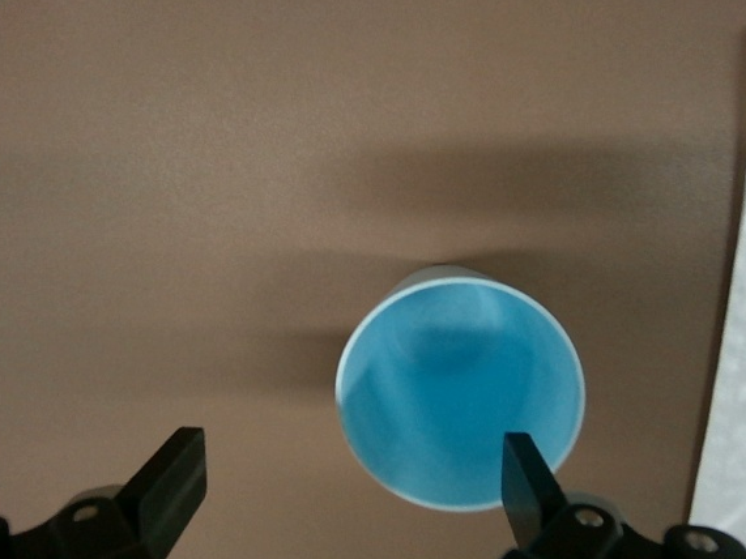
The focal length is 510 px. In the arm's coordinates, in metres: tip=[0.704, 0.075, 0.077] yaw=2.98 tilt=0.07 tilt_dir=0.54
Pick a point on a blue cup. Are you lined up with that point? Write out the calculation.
Blue cup: pixel (459, 362)
Where the gripper would land: (355, 455)
Gap right in the picture ≈ 0.041 m
Gap up in the picture ≈ 0.006 m
Picture right, in the arm's axes = (cos(yaw), sin(yaw)) = (cos(2.98), sin(2.98)) = (-0.987, 0.161)
Picture up, in the arm's axes = (-sin(yaw), cos(yaw)) = (-0.161, -0.987)
Move = gap right × picture right + gap up × picture up = 0.041 × (-0.987, 0.161) + 0.006 × (-0.161, -0.987) = (-0.041, 0.001) m
Goal = tip + move = (0.704, 0.075) + (-0.041, 0.001) = (0.663, 0.076) m
Distance to move = √((-0.041)² + 0.001²) = 0.041 m
Lined up (within 0.02 m)? 0.041 ≥ 0.02, so no
